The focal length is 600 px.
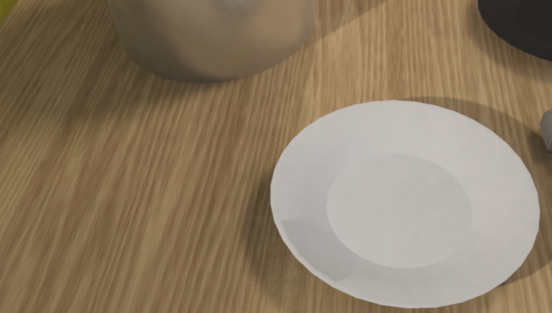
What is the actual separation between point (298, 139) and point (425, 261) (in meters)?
0.127

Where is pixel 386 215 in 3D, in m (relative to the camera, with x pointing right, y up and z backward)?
(0.077, -0.041, -0.416)

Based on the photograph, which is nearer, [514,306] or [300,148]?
[514,306]

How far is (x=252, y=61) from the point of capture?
1.714 feet

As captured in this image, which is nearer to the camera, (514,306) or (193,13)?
(514,306)

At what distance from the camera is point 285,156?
43.4 centimetres

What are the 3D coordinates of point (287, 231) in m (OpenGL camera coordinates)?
(0.007, -0.049, -0.391)

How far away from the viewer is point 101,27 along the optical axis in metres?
0.600

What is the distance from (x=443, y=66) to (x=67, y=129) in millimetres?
330

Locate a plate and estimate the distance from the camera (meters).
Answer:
(405, 204), 0.422 meters

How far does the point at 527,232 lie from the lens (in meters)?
0.379

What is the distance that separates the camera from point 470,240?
1.302 feet

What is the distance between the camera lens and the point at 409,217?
0.414 m

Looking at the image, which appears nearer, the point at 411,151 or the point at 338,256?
the point at 338,256

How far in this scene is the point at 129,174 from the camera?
46.4 cm

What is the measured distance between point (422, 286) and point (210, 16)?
26.3 centimetres

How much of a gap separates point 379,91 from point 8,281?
1.057 ft

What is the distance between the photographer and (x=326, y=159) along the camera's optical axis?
44.7 cm
